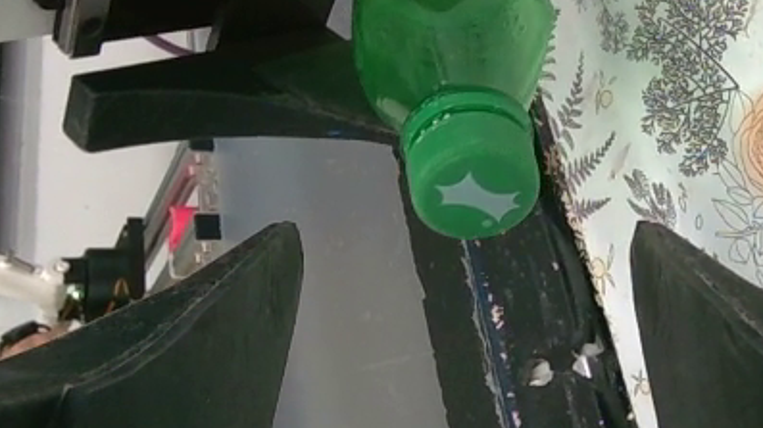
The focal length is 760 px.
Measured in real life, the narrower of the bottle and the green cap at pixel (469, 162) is the green cap.
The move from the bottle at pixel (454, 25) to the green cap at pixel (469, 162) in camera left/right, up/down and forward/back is 0.2 in right, 1.3 in down and 1.1 in back.
